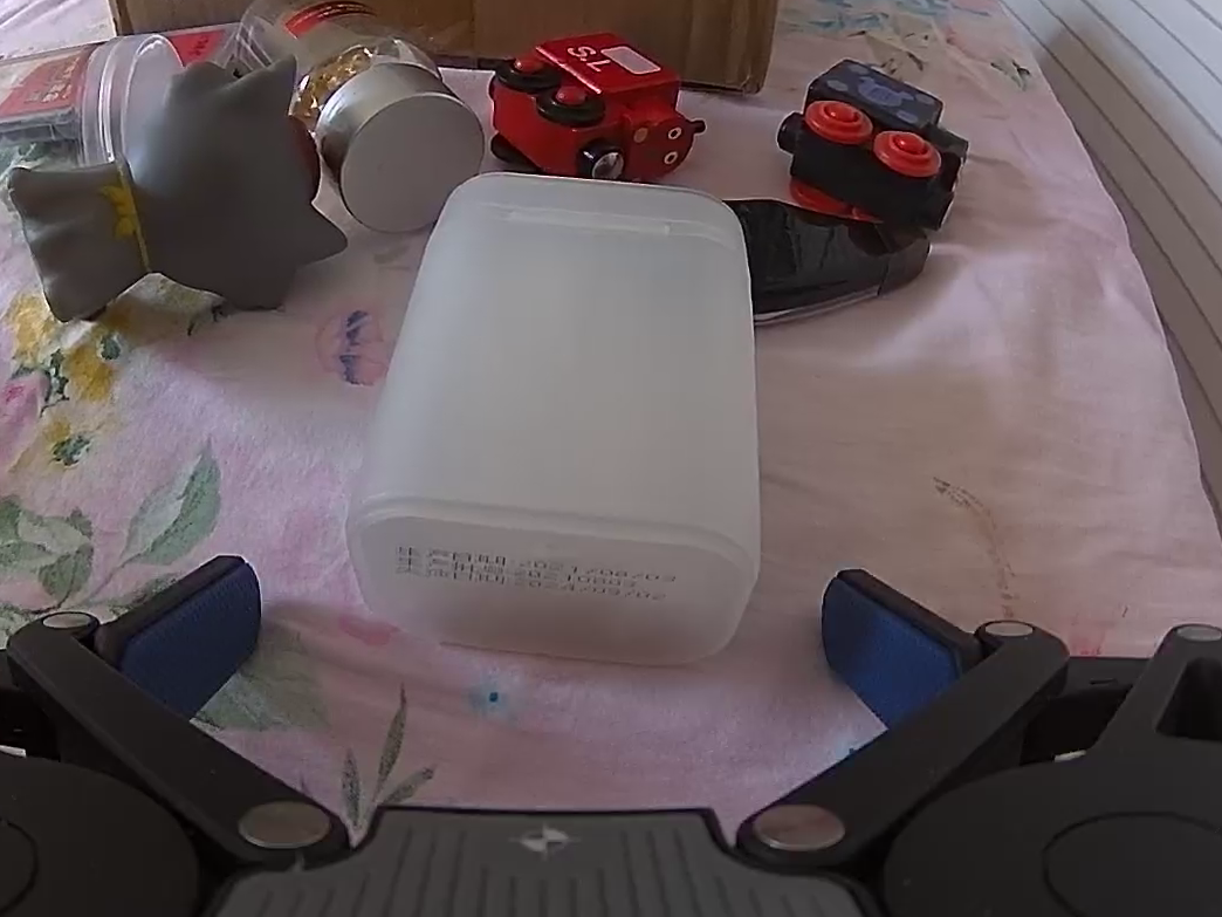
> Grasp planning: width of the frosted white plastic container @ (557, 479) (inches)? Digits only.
2.4
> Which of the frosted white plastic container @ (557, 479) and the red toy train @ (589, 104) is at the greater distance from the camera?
red toy train
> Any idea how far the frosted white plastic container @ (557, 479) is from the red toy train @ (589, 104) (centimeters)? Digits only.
12.9
